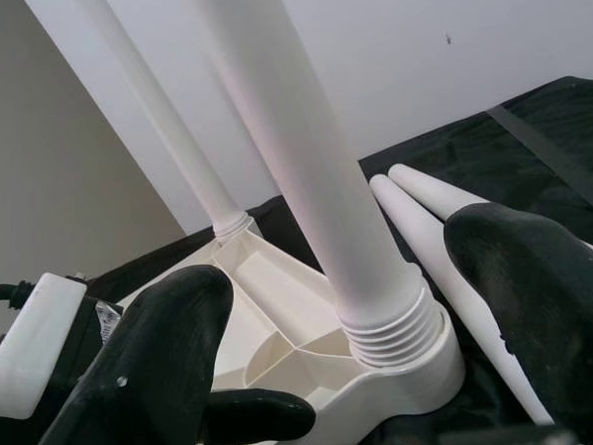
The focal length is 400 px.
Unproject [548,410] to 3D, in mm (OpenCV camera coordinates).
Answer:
(45, 33, 70)

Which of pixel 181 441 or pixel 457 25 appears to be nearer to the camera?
pixel 181 441

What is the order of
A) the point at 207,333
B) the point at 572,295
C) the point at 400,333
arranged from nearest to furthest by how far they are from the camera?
the point at 572,295, the point at 207,333, the point at 400,333

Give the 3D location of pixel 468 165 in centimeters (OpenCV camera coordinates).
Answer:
(19.9, -6.6, 45.9)

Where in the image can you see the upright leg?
[295,138]

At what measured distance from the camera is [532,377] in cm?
7.4

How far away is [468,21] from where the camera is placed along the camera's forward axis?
1.733 ft

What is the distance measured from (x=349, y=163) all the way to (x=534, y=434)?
0.476ft

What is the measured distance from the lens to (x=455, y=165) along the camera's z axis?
471mm

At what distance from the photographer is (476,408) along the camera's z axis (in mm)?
204

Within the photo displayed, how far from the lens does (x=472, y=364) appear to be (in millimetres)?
222

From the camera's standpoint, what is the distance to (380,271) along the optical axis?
0.20m

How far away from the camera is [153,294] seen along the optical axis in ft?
0.26

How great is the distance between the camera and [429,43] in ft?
1.77

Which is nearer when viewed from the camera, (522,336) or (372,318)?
(522,336)

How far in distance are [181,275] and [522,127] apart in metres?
0.50

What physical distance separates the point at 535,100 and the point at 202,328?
586mm

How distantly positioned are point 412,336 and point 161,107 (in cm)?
32.5
